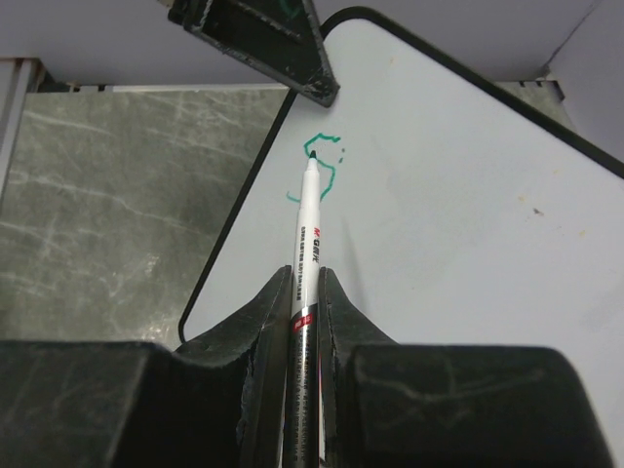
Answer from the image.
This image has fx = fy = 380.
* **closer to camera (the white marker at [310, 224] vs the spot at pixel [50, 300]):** the white marker at [310, 224]
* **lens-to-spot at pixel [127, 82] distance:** 51 cm
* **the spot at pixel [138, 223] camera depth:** 41 cm
